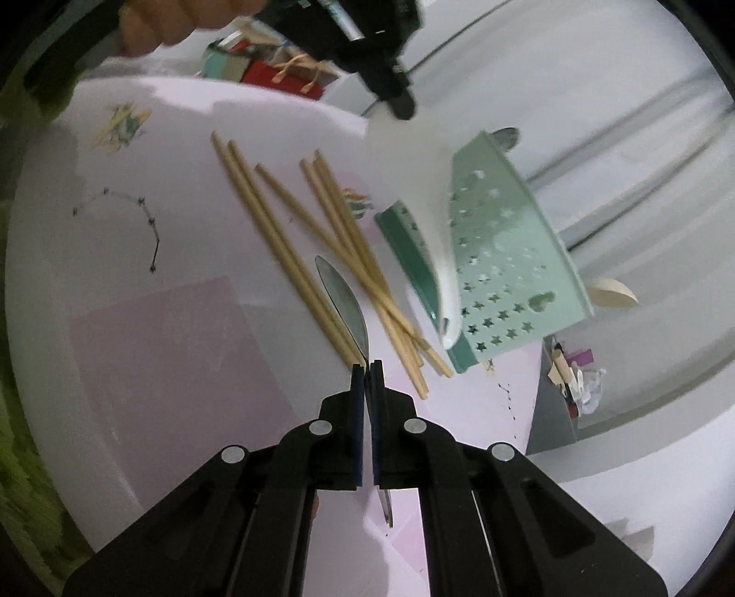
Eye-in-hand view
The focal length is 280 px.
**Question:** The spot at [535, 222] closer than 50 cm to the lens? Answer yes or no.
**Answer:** yes

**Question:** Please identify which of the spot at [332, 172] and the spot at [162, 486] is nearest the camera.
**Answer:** the spot at [162, 486]

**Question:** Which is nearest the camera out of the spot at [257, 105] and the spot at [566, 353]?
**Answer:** the spot at [257, 105]

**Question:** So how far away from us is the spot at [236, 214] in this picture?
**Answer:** 17.0 cm

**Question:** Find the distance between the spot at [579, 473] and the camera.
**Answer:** 82.5 cm

